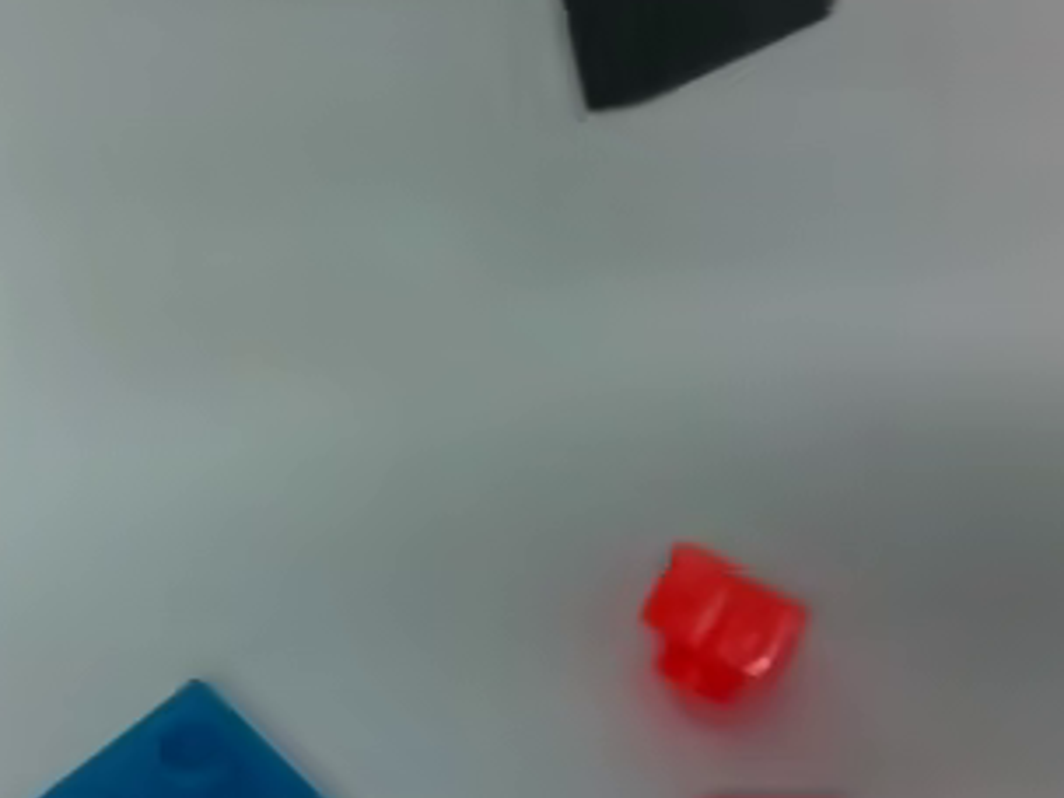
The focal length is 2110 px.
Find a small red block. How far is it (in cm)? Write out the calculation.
Position in the image: (726, 628)
Endpoints: (649, 595), (781, 667)
Size in pixels = sqrt((781 - 649)**2 + (667 - 595)**2) = 150 px
Physical size ~ 1.6 cm
Depth = focal length * physical size / size in pixels = 2110 * 1.6 / 150 = 22.5 cm
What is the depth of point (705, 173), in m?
0.284
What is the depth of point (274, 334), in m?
0.270
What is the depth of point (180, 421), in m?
0.263
